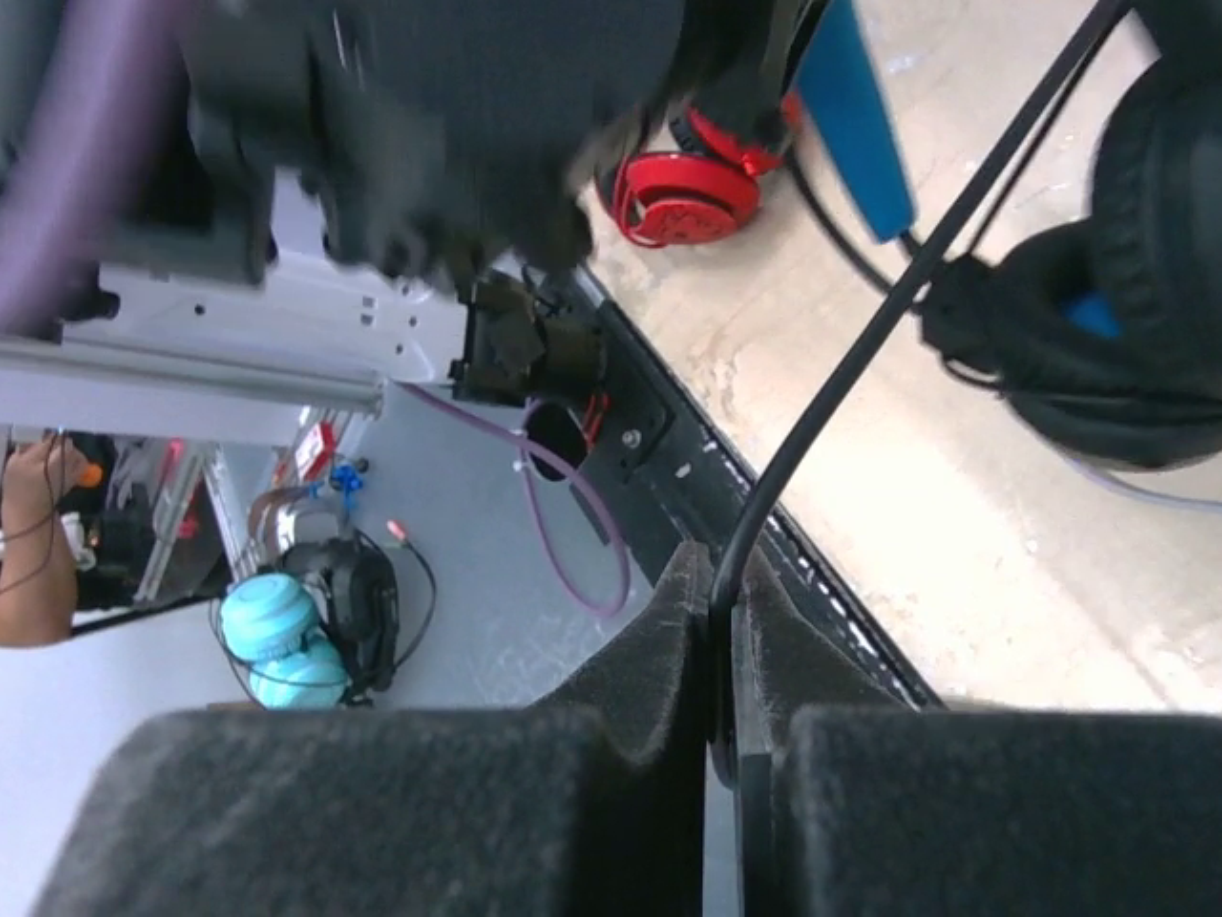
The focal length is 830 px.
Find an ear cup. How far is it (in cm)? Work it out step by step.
Location: (1070, 371)
Edge pixels: (1001, 264), (1188, 463)
Size in pixels = √((1188 − 1001)² + (463 − 264)²) = 273 px
True size ≈ 9.6 cm
Distance = focal length × true size ÷ size in pixels = 830 × 9.6 ÷ 273 = 29.2 cm
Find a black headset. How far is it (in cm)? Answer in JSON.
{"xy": [1161, 329], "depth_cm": 22.8}
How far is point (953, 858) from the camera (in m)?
0.030
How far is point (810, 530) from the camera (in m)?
0.517
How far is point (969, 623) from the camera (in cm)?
44.5
